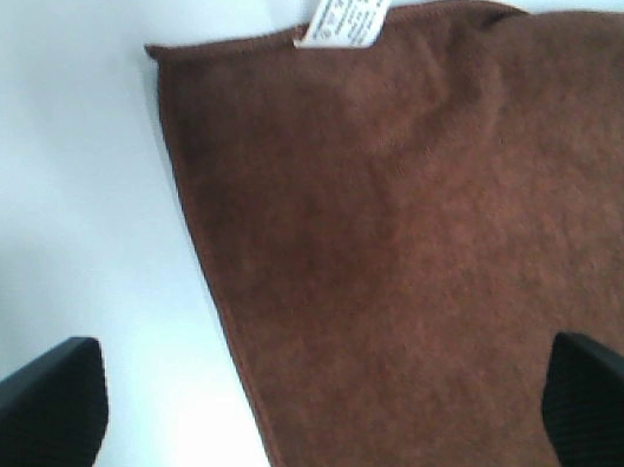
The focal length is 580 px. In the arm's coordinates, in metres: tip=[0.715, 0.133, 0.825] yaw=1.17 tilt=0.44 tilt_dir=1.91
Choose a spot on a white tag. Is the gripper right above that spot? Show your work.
White tag: pixel (348, 19)
Where the gripper would land: (232, 292)
Gap right in the image ≈ 0.039 m
Gap up in the image ≈ 0.099 m
Image right, in the arm's axes = (cos(yaw), sin(yaw)) = (cos(1.17), sin(1.17)) = (0.390, 0.921)
Image up, in the arm's axes = (-sin(yaw), cos(yaw)) = (-0.921, 0.390)
Move = gap right · image right + gap up · image up = 0.039 · (0.390, 0.921) + 0.099 · (-0.921, 0.390) = (-0.076, 0.075) m
New position = tip + move = (0.715, 0.133) + (-0.076, 0.075) = (0.639, 0.208) m
Distance to move = √((-0.076)² + 0.075²) = 0.107 m
Lined up (within 0.02 m)? 0.107 ≥ 0.02, so no
